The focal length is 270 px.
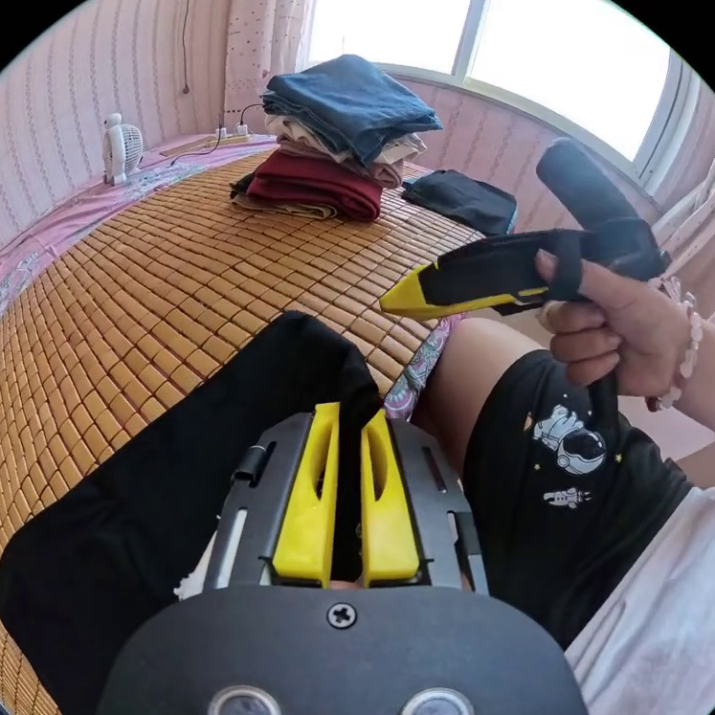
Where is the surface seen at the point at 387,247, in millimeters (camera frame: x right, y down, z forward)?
(55, -205, 483)

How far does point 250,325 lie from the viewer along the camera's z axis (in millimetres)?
335

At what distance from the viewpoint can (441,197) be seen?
62.4cm

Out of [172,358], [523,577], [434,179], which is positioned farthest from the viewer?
[434,179]

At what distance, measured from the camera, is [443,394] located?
35.6cm

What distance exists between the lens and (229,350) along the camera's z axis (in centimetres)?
30.9

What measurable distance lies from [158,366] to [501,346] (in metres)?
0.45

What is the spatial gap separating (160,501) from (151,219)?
0.67 metres

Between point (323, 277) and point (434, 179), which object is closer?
point (323, 277)

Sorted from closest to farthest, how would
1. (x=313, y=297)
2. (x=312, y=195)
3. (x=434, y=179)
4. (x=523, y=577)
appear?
(x=523, y=577) → (x=313, y=297) → (x=312, y=195) → (x=434, y=179)

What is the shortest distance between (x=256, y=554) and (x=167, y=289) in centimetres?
45.0

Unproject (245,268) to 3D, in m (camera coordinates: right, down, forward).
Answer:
(-0.177, -0.148, 0.405)

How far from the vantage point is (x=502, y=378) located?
29.3 centimetres

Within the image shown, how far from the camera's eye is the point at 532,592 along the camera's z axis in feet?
0.50

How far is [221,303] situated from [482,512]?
421 millimetres

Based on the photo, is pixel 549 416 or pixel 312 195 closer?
pixel 549 416

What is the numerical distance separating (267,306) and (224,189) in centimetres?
52.0

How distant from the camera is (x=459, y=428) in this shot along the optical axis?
0.32 meters

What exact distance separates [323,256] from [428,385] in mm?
271

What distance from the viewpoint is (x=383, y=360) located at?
0.33 meters

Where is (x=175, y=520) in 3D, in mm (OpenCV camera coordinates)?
(-171, 143, 183)

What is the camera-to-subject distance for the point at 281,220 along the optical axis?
506 mm

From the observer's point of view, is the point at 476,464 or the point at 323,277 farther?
the point at 323,277
